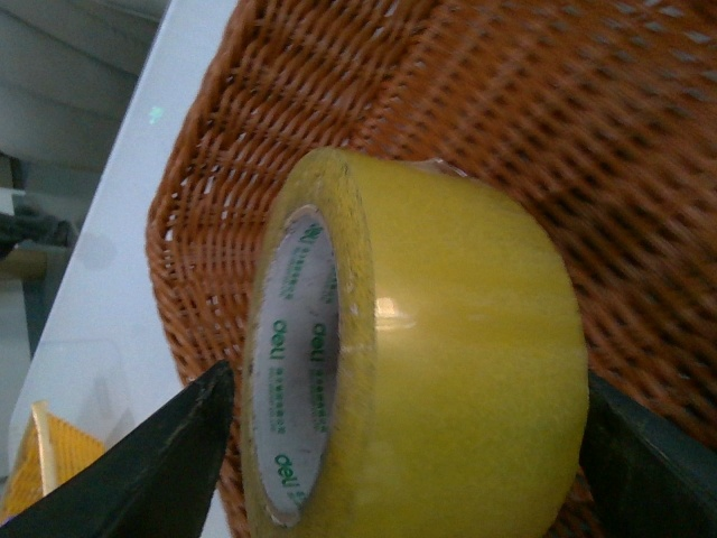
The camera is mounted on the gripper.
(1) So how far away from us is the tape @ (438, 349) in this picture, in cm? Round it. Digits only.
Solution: 7
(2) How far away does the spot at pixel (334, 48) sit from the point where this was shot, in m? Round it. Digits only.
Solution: 0.18
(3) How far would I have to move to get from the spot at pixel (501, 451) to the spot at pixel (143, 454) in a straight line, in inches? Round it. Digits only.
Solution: 2
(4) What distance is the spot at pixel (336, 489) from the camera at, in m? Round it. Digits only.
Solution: 0.07
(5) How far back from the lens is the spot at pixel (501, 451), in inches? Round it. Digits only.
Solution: 3
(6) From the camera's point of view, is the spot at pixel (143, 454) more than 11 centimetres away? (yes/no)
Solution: no
